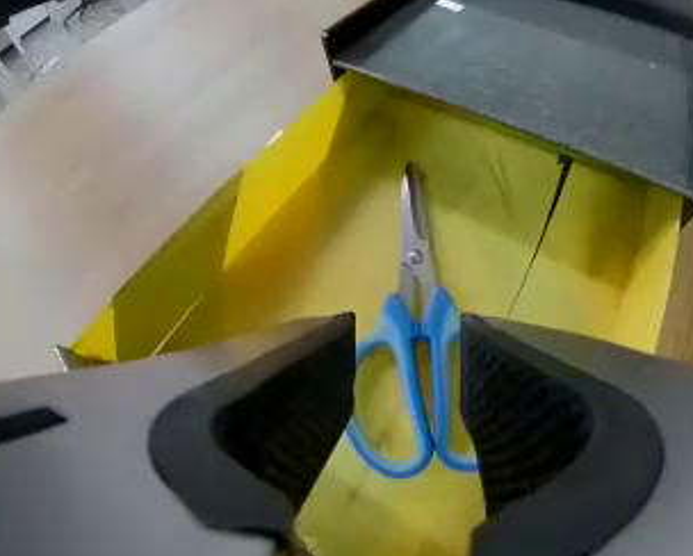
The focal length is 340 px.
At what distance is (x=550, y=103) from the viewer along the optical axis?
0.123m

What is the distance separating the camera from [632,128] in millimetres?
108

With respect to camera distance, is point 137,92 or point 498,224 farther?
point 137,92

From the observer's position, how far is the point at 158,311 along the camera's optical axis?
0.586ft

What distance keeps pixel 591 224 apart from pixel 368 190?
12.7 cm

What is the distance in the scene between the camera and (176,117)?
0.270 metres

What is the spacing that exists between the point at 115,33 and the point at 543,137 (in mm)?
616

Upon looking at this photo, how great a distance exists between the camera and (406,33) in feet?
0.521

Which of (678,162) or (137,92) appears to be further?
(137,92)

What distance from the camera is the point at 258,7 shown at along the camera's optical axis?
330 millimetres

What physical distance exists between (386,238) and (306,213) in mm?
50

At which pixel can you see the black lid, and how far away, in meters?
(561, 67), 0.127 meters

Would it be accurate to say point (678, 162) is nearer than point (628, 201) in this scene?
Yes

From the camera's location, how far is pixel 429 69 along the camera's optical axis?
145 mm

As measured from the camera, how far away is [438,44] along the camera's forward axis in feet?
0.494

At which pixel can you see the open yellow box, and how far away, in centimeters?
(605, 238), 15.1 centimeters

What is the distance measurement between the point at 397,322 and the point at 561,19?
0.645 feet

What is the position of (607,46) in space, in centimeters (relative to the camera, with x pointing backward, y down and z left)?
(-12.3, -11.6, -14.2)

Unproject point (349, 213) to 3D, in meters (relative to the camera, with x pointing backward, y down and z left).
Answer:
(-0.193, -0.036, -0.001)
